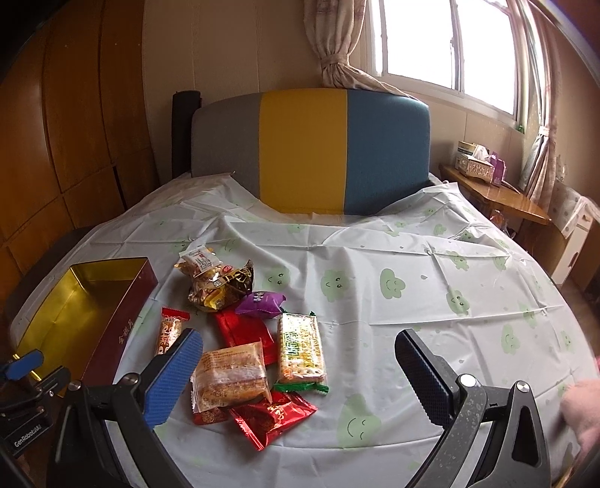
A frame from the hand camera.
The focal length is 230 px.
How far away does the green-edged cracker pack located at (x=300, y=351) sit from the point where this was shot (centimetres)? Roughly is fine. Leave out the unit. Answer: 25
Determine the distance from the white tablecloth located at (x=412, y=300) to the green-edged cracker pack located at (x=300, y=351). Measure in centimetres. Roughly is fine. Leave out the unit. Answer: 20
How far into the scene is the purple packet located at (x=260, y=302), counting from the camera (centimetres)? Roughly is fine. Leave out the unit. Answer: 28
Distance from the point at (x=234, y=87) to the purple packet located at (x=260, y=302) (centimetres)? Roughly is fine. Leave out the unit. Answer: 128
